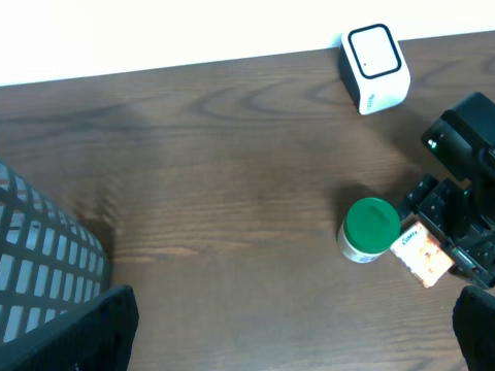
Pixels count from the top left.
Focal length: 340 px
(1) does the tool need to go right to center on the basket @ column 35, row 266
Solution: No.
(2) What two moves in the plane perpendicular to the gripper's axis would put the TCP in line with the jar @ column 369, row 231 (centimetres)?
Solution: Go 9.3 centimetres right and 15.5 centimetres down.
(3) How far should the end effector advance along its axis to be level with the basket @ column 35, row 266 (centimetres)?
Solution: 15.7 centimetres ahead.
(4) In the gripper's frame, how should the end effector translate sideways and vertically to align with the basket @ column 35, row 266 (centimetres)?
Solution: It's 22.4 centimetres left and 11.8 centimetres down.
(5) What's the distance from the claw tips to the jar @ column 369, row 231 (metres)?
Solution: approx 0.324 metres
